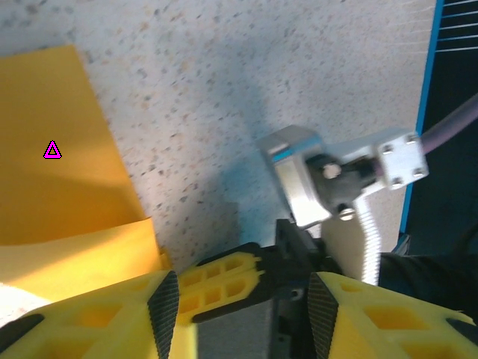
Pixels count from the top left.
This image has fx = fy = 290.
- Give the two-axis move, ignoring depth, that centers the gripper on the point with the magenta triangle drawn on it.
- 7.1 cm left, then 3.4 cm up.
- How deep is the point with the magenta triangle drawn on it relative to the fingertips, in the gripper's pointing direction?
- Around 3.1 cm.
